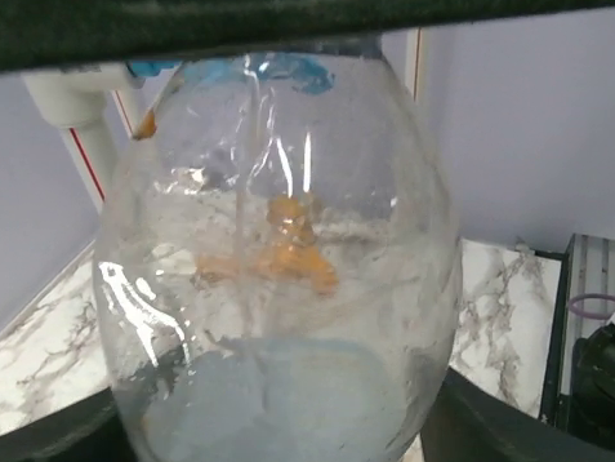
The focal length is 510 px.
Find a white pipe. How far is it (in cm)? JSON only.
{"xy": [90, 145], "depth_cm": 27.0}
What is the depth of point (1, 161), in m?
0.67
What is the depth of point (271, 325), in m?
0.08
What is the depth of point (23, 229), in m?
0.73
